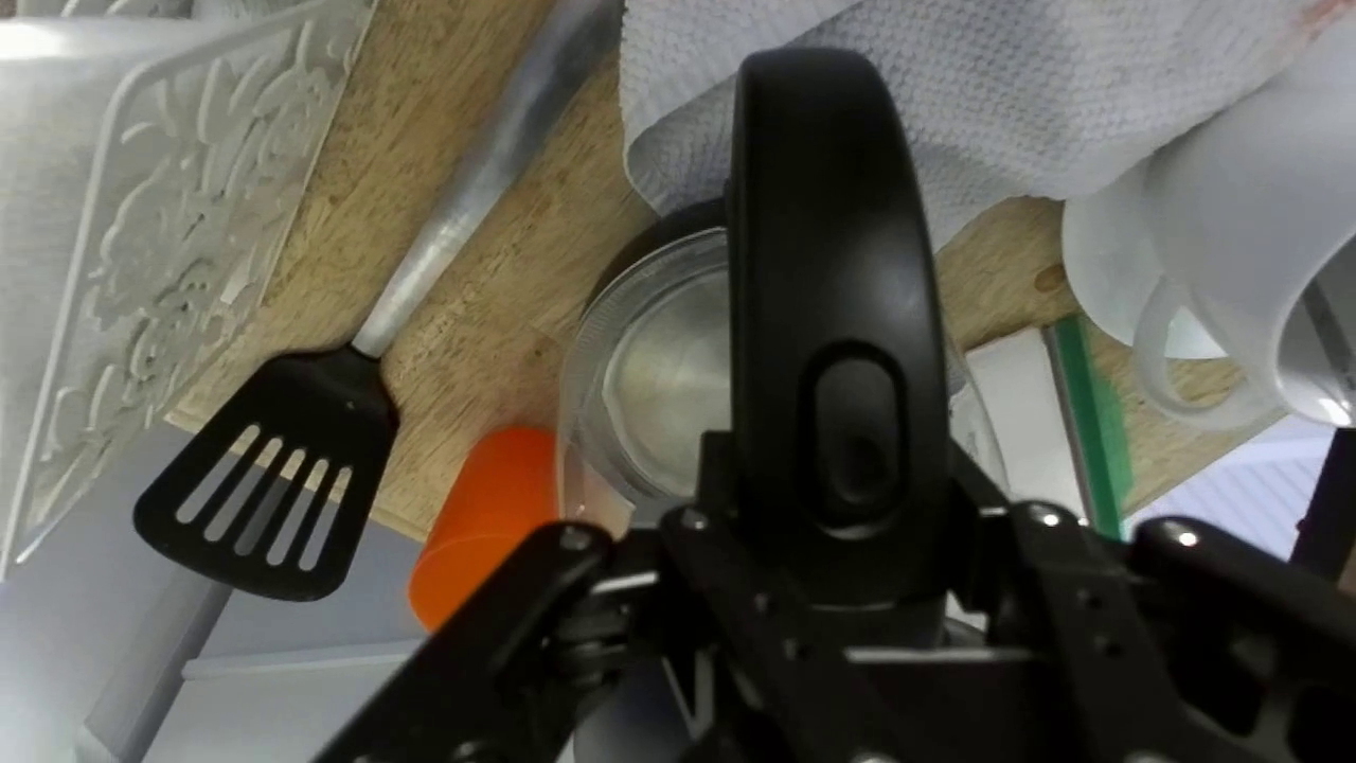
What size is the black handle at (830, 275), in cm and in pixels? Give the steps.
Physical size ≈ 10.8 cm
Edge pixels: (815, 49), (852, 606)
Size in the image = √((852 − 815)² + (606 − 49)²) = 558 px
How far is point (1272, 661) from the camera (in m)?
0.104
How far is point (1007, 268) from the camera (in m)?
0.330
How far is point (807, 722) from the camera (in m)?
0.074
